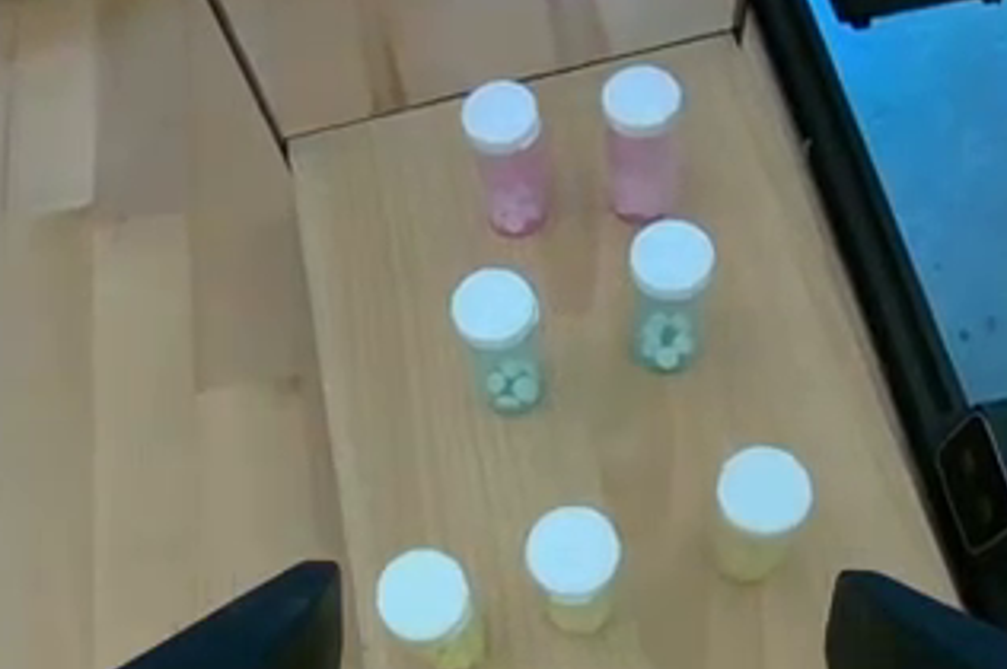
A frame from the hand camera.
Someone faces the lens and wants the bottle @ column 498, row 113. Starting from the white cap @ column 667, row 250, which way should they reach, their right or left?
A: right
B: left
A: right

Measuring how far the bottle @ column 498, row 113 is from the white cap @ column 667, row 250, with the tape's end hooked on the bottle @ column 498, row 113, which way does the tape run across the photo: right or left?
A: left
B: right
B: right

